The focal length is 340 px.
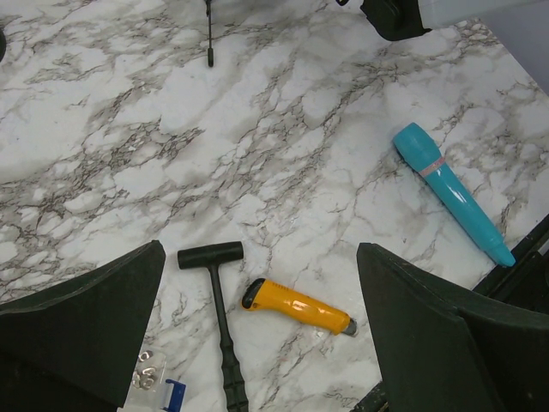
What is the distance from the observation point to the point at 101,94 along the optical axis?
0.422 meters

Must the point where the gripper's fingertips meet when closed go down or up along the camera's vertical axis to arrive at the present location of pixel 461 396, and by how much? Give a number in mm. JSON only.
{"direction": "down", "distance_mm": 21}

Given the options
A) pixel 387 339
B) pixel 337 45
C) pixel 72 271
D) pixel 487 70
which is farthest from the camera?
pixel 487 70

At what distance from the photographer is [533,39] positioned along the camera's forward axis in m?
0.589

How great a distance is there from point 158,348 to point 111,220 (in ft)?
0.497

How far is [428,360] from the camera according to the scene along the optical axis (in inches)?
3.23

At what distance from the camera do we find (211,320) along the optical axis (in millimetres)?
373

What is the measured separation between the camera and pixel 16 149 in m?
0.382

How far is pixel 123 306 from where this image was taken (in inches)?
4.40

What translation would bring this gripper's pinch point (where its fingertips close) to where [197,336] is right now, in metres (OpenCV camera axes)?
(-0.080, 0.119, 0.217)

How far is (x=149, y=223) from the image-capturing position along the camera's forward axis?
389mm

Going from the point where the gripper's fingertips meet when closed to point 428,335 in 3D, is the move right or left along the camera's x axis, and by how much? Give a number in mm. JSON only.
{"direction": "right", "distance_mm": 43}

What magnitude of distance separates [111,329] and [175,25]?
484mm

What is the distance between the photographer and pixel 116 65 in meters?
0.436

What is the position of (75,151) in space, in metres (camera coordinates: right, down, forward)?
(-0.239, -0.070, 0.395)

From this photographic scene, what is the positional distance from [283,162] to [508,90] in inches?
17.09

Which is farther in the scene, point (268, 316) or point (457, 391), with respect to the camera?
point (268, 316)

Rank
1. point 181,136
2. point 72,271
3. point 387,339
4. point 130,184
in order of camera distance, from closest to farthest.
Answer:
point 387,339
point 72,271
point 130,184
point 181,136

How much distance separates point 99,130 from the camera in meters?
0.408

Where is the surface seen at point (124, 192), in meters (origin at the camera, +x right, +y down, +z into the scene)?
(-0.179, -0.021, 0.393)

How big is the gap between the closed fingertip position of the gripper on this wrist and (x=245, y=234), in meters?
0.262

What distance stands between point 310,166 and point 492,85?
37.8 cm

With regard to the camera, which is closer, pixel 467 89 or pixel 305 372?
pixel 305 372

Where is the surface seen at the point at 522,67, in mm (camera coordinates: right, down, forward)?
(455, -264, 614)

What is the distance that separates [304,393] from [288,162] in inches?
10.95

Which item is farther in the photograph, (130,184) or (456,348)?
(130,184)

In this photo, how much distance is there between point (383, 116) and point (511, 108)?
0.806ft
